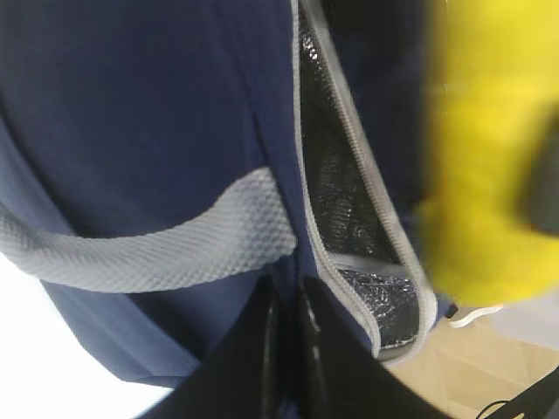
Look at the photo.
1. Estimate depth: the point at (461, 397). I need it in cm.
144.7 centimetres
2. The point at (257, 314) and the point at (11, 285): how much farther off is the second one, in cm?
17.4 centimetres
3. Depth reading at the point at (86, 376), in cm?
28.7 centimetres
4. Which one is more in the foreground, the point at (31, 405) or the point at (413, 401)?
the point at (413, 401)
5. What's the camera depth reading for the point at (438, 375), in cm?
141.6 centimetres
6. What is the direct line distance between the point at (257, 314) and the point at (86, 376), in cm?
24.7 centimetres
